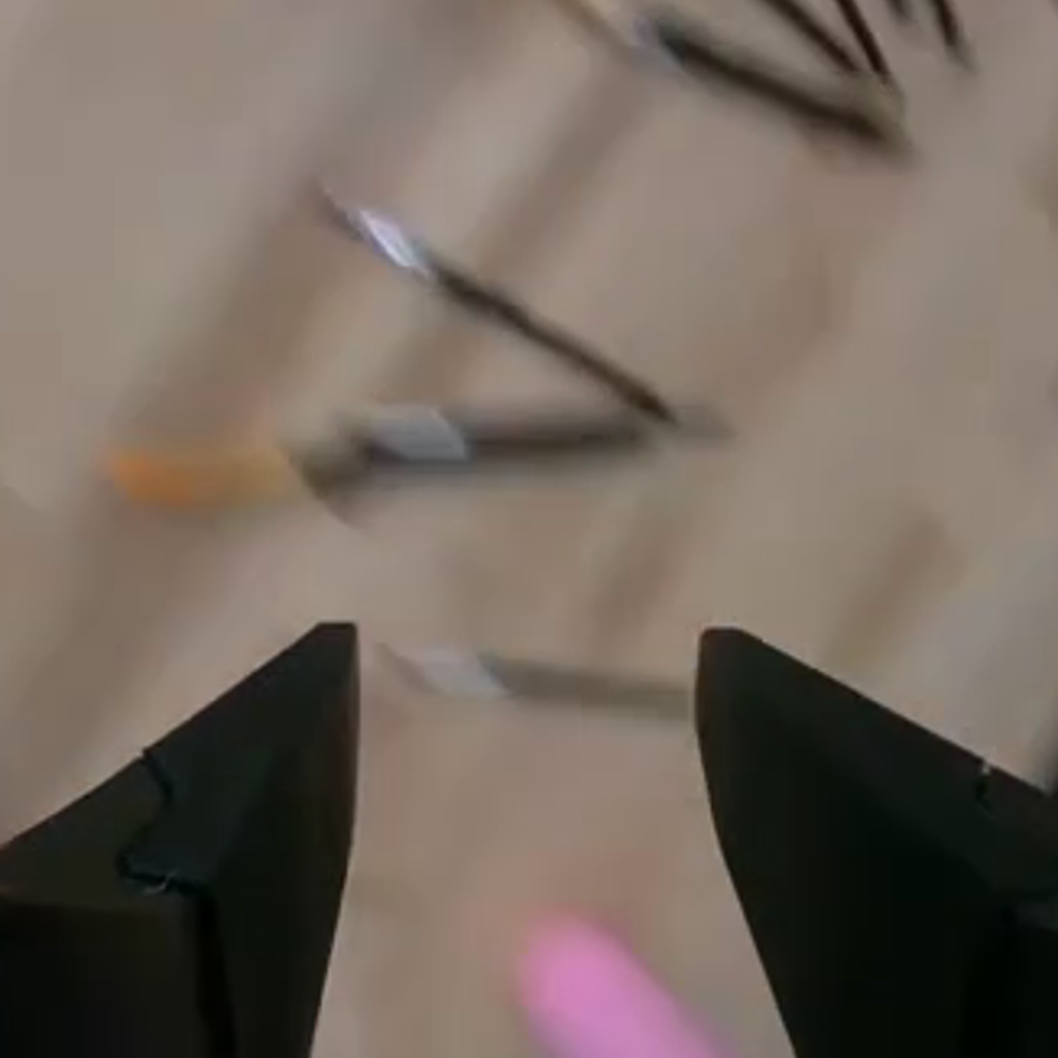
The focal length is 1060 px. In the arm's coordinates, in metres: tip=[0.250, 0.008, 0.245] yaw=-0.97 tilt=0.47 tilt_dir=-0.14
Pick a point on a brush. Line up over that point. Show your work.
Brush: pixel (653, 30)
Going straight down, the gripper lands at: (219, 564)
Error right in the picture ≈ 0.147 m
Error up in the picture ≈ 0.185 m
Picture right, in the arm's axes = (cos(yaw), sin(yaw)) = (cos(-0.97), sin(-0.97)) = (0.565, -0.825)
Picture up, in the arm's axes = (-sin(yaw), cos(yaw)) = (0.825, 0.565)
Move = error right × picture right + error up × picture up = 0.147 × (0.565, -0.825) + 0.185 × (0.825, 0.565) = (0.236, -0.017) m
New position = tip + move = (0.250, 0.008) + (0.236, -0.017) = (0.486, -0.009) m
Length of the move = √(0.236² + (-0.017)²) = 0.237 m
Already lined up (within 0.02 m)? 0.237 ≥ 0.02, so no
